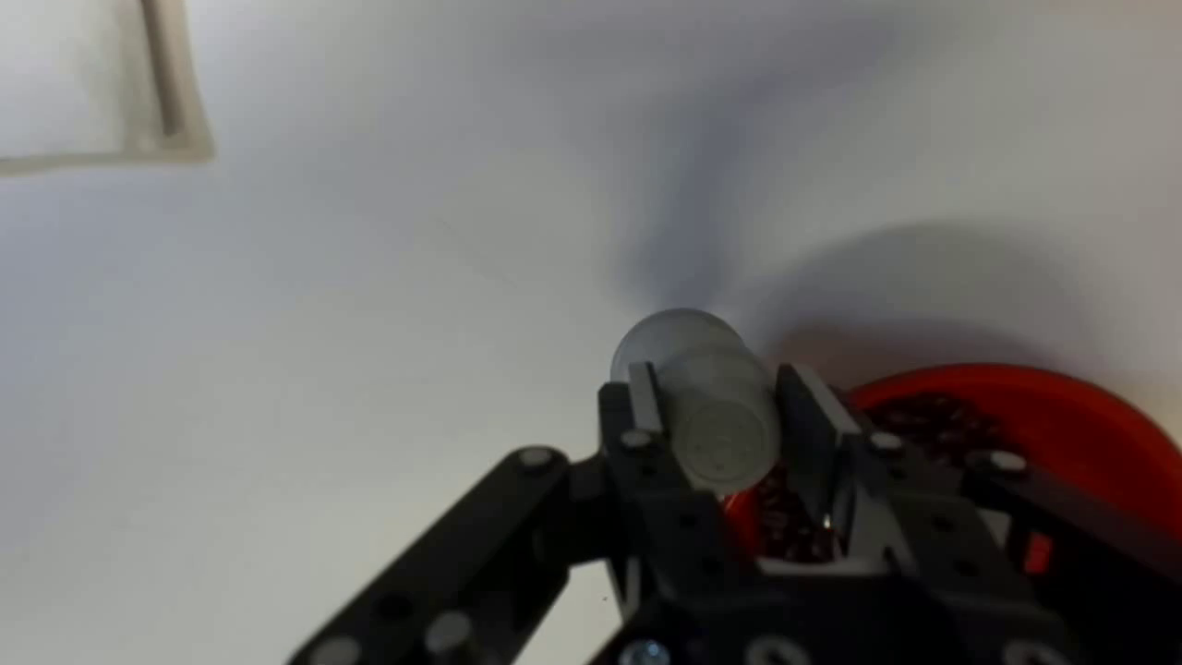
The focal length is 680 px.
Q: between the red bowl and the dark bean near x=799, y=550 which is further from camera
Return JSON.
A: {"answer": "dark bean"}
